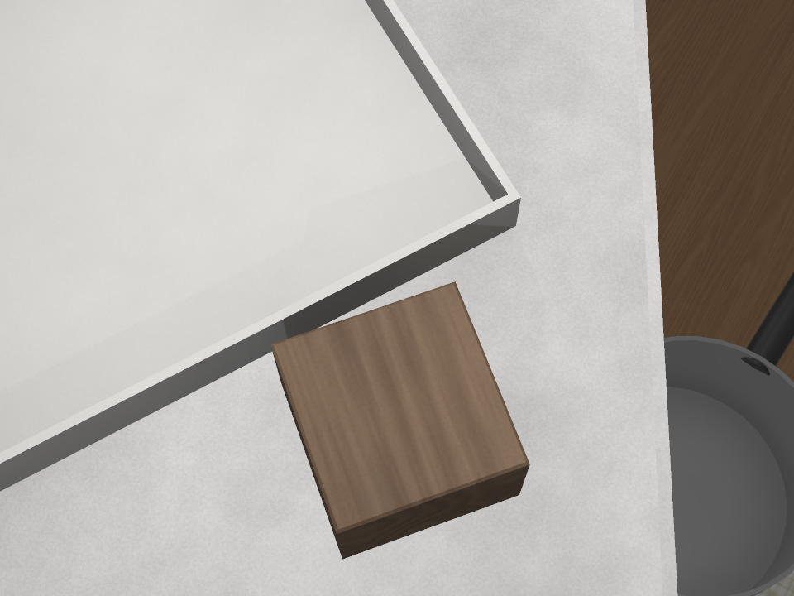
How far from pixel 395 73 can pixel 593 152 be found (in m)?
0.066

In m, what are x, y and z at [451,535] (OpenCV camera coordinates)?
(0.015, 0.066, 0.374)

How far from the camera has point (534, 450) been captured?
1.255ft

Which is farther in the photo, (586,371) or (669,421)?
(669,421)

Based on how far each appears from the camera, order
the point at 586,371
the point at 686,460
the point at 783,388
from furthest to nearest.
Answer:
the point at 686,460 > the point at 783,388 > the point at 586,371

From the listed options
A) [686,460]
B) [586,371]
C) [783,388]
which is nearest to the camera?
[586,371]

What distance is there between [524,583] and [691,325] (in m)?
1.297

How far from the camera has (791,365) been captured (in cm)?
160.7

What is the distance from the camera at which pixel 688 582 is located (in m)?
0.906

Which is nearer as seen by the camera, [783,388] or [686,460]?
[783,388]

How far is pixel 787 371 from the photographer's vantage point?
1604 millimetres

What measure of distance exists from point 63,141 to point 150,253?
48 mm

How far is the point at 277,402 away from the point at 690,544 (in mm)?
592

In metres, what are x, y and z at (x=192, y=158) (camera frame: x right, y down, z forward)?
(-0.063, -0.043, 0.413)

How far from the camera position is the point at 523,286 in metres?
0.401

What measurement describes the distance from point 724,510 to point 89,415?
64.6 centimetres

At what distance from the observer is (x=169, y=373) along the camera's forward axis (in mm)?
370

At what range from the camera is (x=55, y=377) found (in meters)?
0.388

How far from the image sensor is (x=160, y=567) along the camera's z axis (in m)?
0.371

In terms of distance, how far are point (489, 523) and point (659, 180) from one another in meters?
1.371

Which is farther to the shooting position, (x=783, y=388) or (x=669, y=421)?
(x=669, y=421)

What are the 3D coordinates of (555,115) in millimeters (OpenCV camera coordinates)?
(49, -57, 422)

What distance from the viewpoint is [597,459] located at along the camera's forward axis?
0.382 meters
